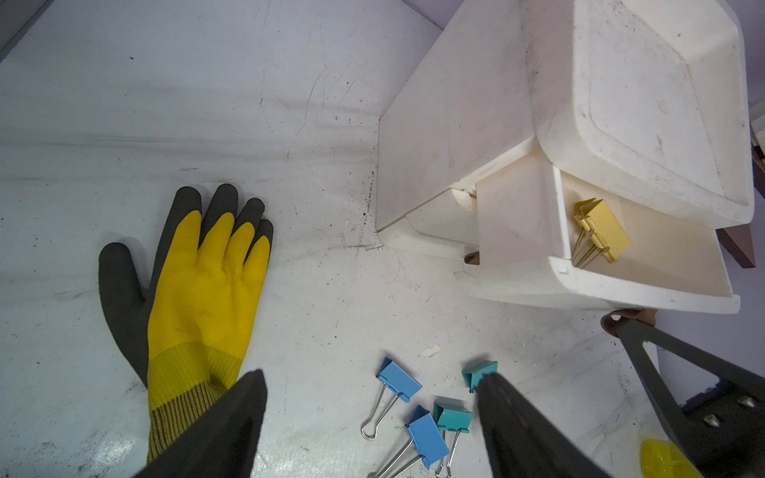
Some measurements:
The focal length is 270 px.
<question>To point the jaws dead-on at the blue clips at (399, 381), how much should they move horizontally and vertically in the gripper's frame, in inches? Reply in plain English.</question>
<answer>Go 1.1 in to the right and 8.0 in down.</answer>
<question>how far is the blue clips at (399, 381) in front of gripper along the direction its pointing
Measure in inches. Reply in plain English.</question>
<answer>Looks like 5.9 in.</answer>
